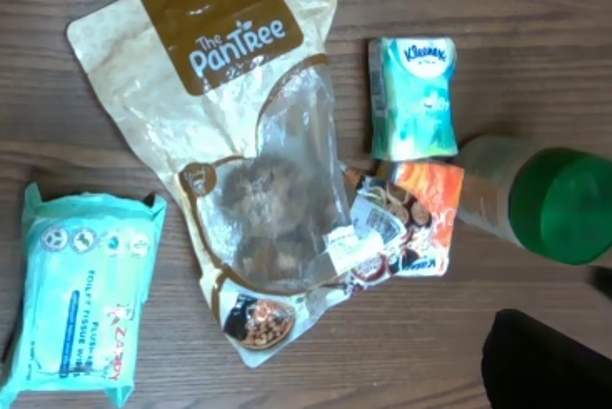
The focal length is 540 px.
Is the teal wipes pack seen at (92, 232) lost if only the left half of the frame is kept? Return JSON.
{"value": "no"}

To open up the sideways distance to the teal wipes pack, should the arm shift left or right as seen by the wrist camera? Return JSON.
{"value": "right"}

